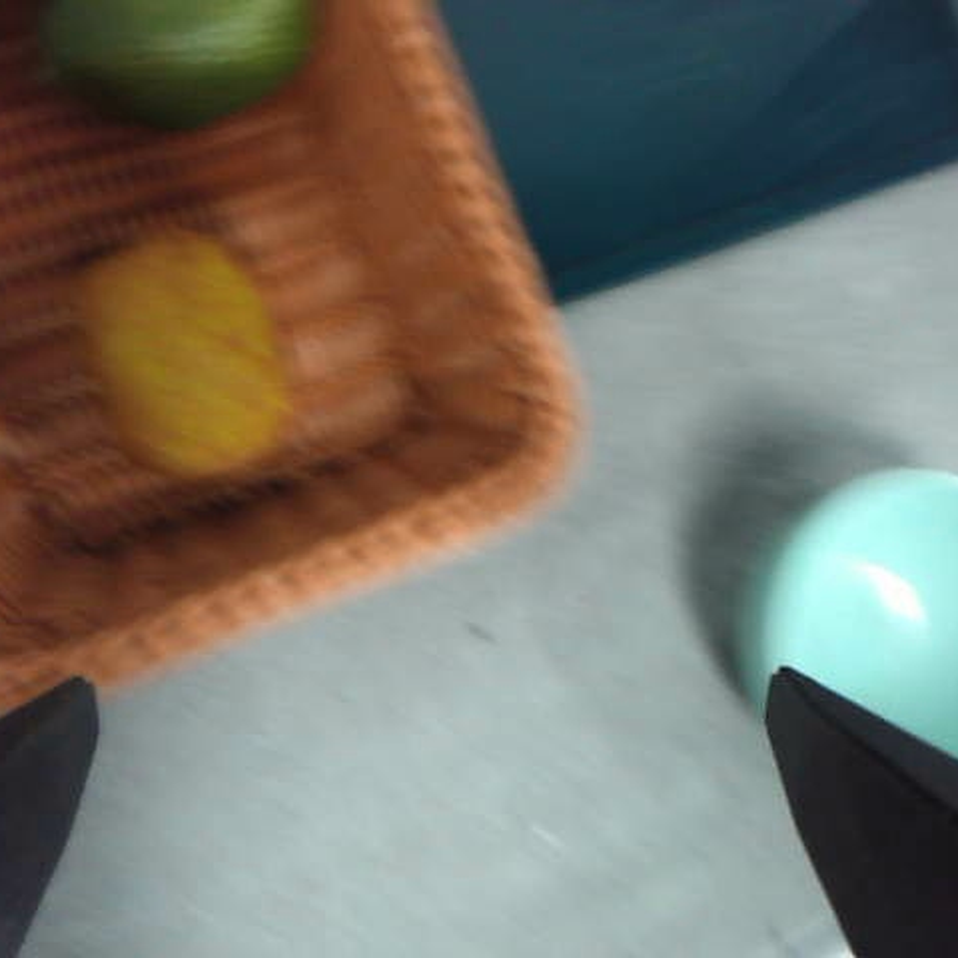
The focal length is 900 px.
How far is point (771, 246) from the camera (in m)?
0.360
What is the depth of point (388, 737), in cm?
31.1
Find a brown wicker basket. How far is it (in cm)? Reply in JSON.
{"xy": [24, 559], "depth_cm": 26.9}
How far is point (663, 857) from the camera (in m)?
0.328
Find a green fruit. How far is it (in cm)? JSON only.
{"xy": [174, 64], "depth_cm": 26.3}
